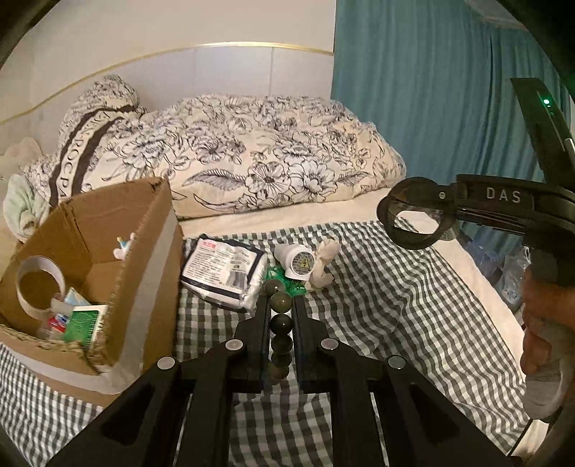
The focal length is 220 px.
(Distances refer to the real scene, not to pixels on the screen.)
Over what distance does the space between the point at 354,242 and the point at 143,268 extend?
1.165 feet

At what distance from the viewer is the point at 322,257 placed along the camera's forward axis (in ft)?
0.992

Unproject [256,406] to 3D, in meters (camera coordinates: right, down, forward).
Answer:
(-0.022, 0.162, 0.180)

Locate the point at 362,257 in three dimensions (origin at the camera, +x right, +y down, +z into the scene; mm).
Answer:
(150, 20, 375)

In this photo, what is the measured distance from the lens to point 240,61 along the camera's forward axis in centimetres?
81.8

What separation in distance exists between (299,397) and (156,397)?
191 millimetres

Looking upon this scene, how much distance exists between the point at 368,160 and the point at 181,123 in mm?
531

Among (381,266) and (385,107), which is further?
(385,107)

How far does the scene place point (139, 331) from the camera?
0.136 meters

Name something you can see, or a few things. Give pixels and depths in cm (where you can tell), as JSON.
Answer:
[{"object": "white wipes pack", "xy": [223, 273], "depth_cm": 30.4}, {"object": "checked cloth", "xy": [395, 305], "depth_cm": 28.8}, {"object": "pale knotted cloth", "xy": [321, 264], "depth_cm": 30.1}, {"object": "green wrapper", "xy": [279, 274]}, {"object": "white bottle", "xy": [297, 259], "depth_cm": 28.8}]

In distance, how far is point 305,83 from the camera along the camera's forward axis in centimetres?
93.7

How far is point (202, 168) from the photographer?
0.427m

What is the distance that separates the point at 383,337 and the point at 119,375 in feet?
0.916

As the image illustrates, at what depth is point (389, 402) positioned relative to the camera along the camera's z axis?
48 millimetres

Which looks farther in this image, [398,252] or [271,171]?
[271,171]

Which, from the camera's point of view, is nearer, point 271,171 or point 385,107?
point 271,171

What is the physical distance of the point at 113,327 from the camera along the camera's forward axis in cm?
10.2

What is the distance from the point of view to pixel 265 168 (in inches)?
18.81
